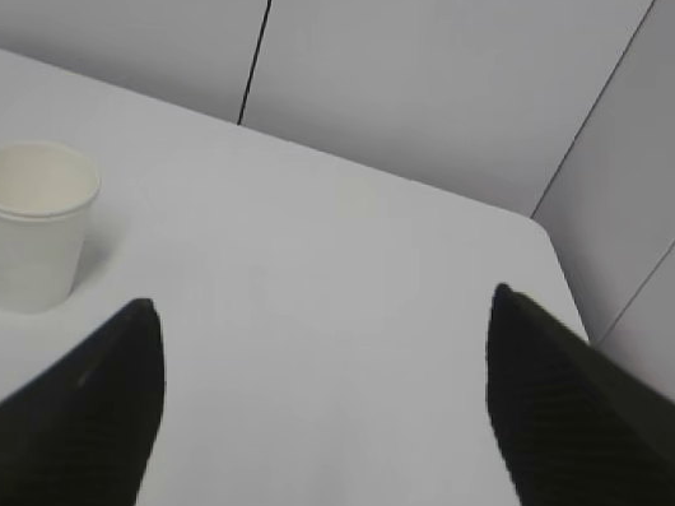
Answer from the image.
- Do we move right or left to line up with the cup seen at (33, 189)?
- Left
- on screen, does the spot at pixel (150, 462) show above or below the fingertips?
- Below
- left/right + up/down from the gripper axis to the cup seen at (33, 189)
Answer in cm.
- 18.4cm left / 8.6cm down
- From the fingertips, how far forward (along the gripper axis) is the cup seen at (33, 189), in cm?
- 27.9cm
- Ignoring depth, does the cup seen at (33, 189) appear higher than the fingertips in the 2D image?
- Yes
